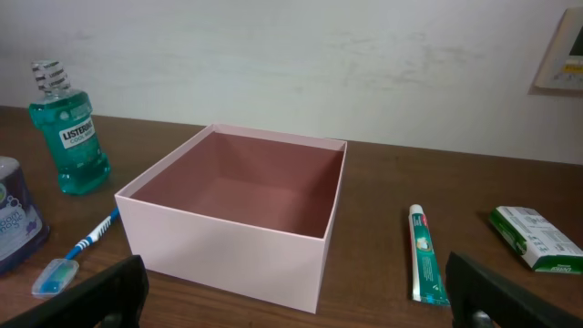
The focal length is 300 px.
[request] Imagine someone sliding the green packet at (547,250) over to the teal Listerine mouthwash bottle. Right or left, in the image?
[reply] Left.
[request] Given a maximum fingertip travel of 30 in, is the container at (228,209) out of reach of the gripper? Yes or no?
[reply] No.
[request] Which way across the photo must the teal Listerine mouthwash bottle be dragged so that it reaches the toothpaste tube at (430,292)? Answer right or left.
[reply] Right.
